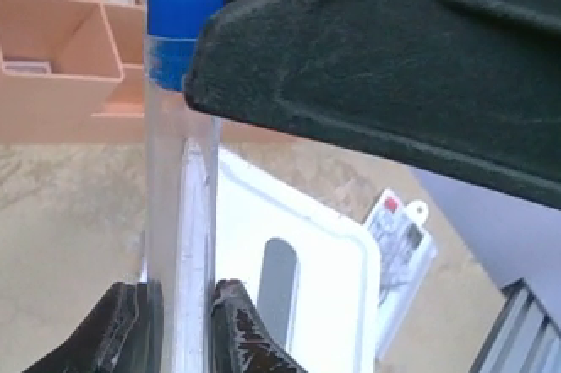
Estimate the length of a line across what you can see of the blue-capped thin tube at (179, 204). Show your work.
True span: about 1.2 cm
Endpoints: (147, 204), (214, 206)
Span in pixels = sqrt((214 - 147)^2 + (206 - 204)^2) = 67 px
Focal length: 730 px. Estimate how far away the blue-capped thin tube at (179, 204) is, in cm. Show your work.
Depth = focal length * true span / span in pixels = 730 * 1.2 / 67 = 13.1 cm
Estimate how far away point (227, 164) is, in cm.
59.5
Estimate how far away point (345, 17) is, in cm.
9.8
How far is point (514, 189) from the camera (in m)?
0.105
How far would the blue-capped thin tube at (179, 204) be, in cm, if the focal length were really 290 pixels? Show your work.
Depth = focal length * true span / span in pixels = 290 * 1.2 / 67 = 5.2 cm
